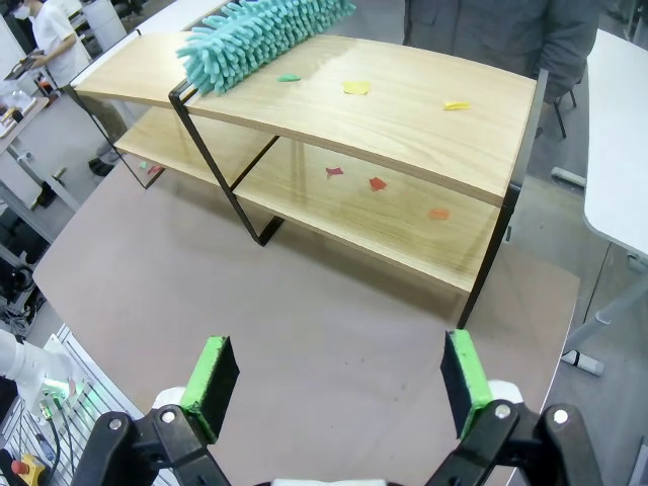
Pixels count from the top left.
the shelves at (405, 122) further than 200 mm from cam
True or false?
true
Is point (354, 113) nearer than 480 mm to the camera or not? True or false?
true
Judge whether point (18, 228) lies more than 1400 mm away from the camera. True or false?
true
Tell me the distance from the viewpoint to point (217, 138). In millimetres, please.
about 660 mm
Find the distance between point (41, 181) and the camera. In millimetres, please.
about 2506 mm
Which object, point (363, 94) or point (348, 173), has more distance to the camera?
point (348, 173)
